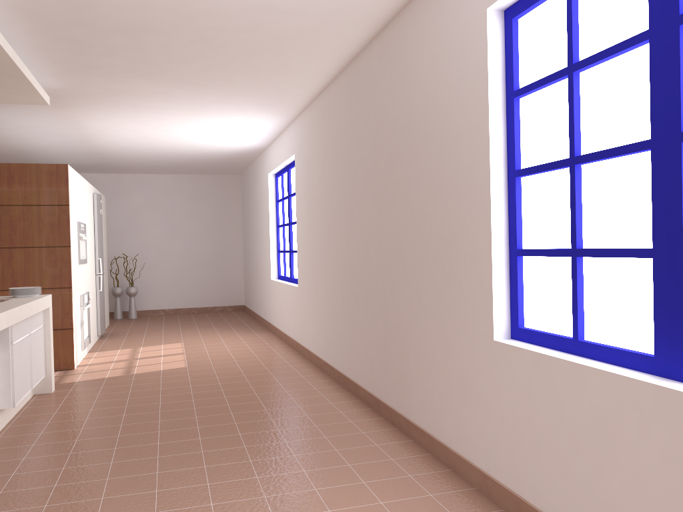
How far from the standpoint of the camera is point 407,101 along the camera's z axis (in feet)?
11.2

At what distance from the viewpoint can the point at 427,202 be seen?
317 cm

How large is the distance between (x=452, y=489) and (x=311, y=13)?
8.80 feet

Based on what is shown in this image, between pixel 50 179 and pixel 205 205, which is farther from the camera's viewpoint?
pixel 205 205

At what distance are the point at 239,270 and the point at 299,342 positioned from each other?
473 cm

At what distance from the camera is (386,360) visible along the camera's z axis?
3.85m

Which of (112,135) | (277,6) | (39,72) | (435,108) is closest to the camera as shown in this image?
(435,108)

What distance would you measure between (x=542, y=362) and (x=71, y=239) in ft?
16.2

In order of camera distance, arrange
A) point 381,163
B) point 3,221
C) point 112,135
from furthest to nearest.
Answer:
point 112,135 > point 3,221 > point 381,163

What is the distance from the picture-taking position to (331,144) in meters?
4.95

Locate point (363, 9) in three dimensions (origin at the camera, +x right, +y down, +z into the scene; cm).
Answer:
(13, -142, 341)

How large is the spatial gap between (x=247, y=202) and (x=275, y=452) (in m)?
7.20

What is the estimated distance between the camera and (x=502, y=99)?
2571 mm

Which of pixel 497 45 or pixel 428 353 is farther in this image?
pixel 428 353

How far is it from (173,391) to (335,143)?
2402 millimetres

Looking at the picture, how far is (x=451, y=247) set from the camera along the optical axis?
2.93m

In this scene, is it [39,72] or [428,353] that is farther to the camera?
[39,72]

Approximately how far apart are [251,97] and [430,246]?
2.88m

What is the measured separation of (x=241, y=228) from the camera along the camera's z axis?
10888 millimetres

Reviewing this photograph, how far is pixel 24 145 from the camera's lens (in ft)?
24.2

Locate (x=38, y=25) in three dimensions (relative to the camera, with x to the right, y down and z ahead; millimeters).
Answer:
(-1809, -1376, 3531)

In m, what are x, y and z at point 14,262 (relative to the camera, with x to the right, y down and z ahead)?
(-3.10, 0.06, 5.60)

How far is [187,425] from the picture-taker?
384 centimetres
